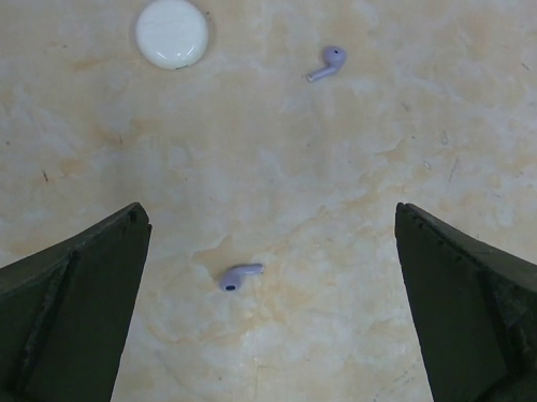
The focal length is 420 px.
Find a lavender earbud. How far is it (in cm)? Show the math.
Location: (334, 56)
Endpoints: (319, 80), (339, 47)
Size in the image = sqrt((339 - 319)**2 + (80 - 47)**2) = 39 px
Real size ~ 2.8 cm
Depth = focal length * real size / size in the image = 420 * 2.8 / 39 = 30.2 cm
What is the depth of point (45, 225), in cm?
28.5
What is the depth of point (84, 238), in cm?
10.9
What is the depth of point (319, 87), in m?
0.311
